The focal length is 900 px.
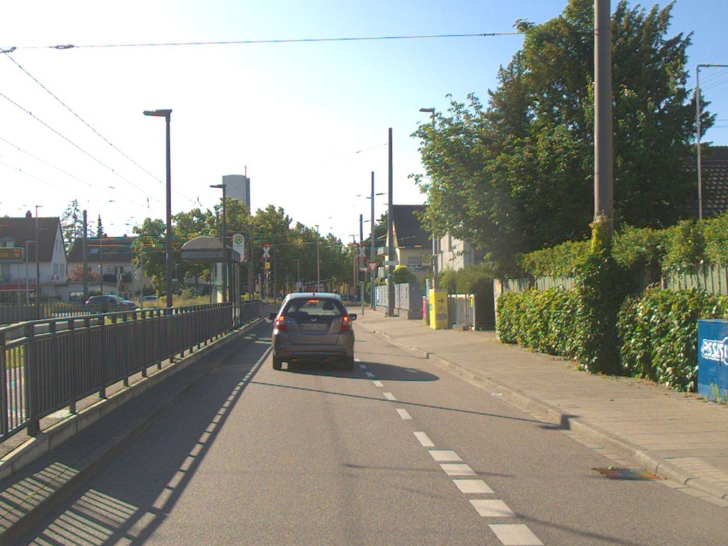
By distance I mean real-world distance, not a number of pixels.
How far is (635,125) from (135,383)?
612 inches

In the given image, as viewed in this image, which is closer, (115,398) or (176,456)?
(176,456)

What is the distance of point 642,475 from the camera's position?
776 cm

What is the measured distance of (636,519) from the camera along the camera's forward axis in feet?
20.3

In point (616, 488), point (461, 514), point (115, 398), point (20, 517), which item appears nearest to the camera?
point (20, 517)

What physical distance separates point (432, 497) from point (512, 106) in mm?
20110

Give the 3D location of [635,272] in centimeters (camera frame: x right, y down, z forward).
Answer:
(466, 0, 1569)

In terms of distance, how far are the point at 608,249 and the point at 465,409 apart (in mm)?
5201

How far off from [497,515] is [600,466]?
224cm

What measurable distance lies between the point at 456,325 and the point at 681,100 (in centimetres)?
1181

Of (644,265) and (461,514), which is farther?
(644,265)

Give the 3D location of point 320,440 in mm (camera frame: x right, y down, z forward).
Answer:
(-456, 1654, 9298)

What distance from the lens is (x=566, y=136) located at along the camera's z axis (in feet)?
84.0

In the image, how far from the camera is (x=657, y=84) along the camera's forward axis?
2461 cm

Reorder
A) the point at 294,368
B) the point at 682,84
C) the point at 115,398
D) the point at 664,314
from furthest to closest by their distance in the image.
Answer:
the point at 682,84, the point at 294,368, the point at 664,314, the point at 115,398

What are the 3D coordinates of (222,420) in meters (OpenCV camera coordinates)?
(-1.70, 1.69, 10.76)

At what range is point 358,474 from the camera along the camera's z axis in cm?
765

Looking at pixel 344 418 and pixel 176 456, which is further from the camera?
pixel 344 418

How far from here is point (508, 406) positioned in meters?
12.4

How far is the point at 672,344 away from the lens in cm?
1348

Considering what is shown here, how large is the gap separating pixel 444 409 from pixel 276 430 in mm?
2888

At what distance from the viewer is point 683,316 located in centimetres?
1305

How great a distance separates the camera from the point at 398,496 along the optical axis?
695 cm
